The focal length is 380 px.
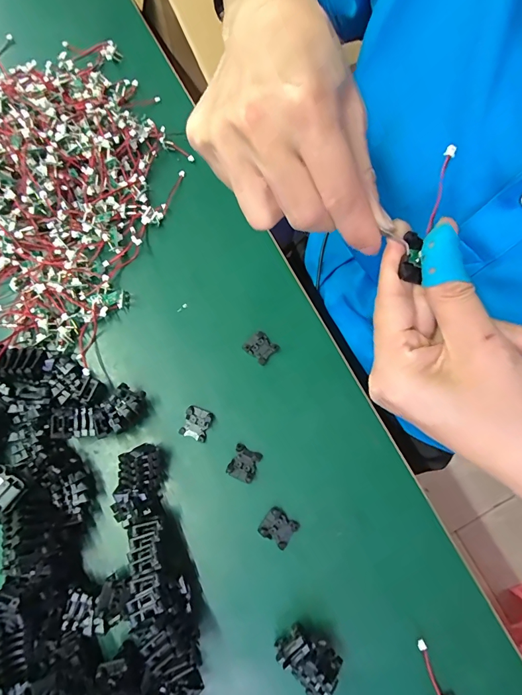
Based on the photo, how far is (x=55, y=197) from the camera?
1.047 feet

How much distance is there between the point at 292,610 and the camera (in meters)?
0.261

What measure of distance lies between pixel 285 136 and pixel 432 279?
90mm

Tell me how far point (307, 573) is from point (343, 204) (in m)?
0.245

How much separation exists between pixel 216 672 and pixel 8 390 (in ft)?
0.807

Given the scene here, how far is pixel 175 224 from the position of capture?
34.6 centimetres

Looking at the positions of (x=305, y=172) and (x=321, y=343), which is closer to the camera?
(x=305, y=172)

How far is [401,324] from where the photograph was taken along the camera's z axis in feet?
0.580

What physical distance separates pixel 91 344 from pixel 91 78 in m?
0.275

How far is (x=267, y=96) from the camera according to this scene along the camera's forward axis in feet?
0.487

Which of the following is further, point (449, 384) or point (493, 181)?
point (493, 181)

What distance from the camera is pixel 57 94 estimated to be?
341 mm

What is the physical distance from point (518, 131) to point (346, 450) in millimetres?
225

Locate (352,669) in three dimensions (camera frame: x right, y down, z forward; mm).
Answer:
(62, 221, 257)

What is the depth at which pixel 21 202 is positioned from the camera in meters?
0.318

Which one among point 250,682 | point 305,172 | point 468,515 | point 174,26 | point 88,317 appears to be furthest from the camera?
point 468,515

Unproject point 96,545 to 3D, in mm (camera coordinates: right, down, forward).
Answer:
(-120, 145, 274)

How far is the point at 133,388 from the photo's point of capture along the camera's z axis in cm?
30.1

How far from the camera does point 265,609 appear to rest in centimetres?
26.3

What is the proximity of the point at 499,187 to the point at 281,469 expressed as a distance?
230 mm

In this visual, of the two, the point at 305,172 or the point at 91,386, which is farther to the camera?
the point at 91,386

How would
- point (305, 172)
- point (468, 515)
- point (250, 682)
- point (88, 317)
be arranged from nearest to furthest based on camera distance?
point (305, 172) → point (250, 682) → point (88, 317) → point (468, 515)

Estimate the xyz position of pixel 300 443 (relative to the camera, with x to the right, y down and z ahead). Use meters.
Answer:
(0.031, 0.076, 0.296)
